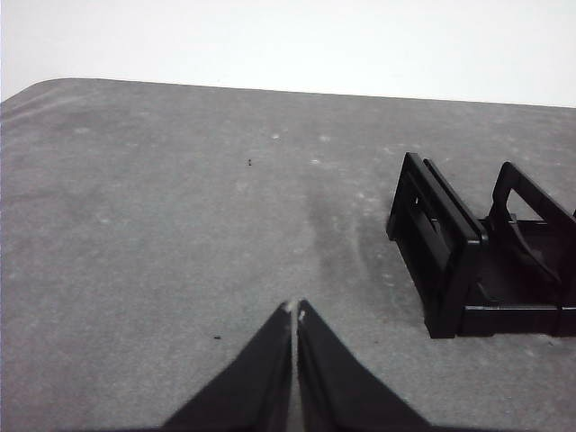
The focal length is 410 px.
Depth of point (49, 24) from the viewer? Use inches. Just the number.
25.4

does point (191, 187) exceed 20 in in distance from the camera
Nope

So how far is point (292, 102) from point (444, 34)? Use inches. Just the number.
10.6

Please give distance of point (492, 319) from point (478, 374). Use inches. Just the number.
1.6

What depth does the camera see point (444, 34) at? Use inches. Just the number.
26.3

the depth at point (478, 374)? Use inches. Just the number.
9.8

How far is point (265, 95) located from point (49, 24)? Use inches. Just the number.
14.0

